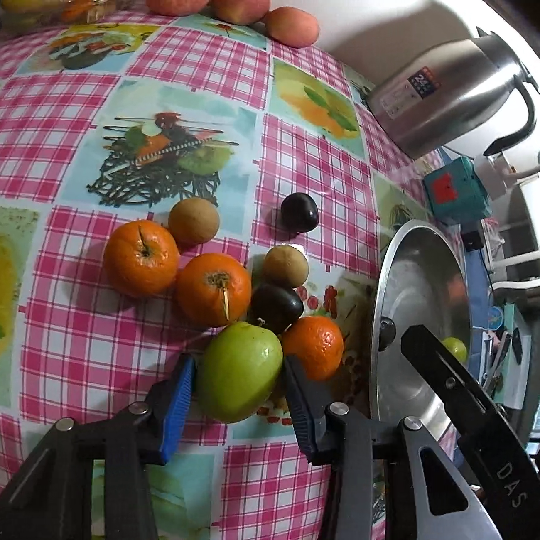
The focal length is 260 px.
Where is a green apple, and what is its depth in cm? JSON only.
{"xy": [239, 368], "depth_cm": 10.6}
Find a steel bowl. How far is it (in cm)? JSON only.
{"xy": [421, 287], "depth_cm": 22.4}
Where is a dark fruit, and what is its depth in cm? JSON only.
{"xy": [298, 209], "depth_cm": 14.9}
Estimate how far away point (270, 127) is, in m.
0.174
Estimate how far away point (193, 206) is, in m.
0.122
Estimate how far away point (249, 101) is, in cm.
17.1
